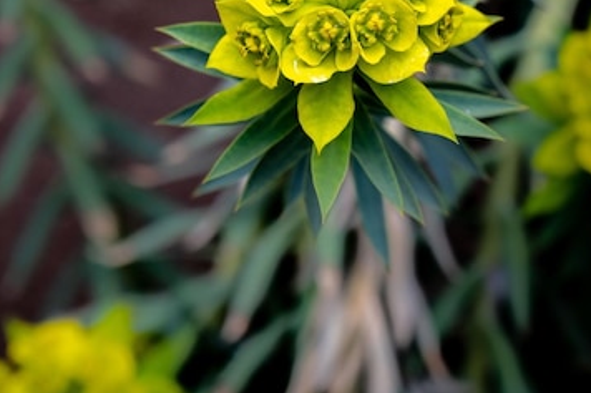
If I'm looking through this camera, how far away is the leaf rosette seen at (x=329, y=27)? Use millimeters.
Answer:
284 mm.
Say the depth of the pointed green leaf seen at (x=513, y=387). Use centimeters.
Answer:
41.5 cm.
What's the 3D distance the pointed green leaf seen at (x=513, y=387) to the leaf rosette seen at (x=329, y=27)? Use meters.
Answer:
0.162 m.
